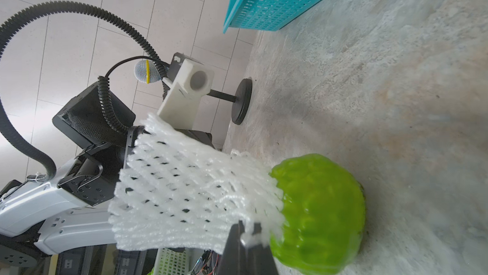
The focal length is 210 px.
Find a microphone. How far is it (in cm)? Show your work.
Pixel: (146, 72)
Edges: (140, 60), (150, 82)
Apparent size = √((150 - 140)² + (82 - 60)²) = 24 px
True size ≈ 5.4 cm
Depth = focal length × true size / apparent size = 210 × 5.4 / 24 = 47.2 cm
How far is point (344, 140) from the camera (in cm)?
19.1
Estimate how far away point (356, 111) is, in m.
0.186
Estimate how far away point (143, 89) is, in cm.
67.2
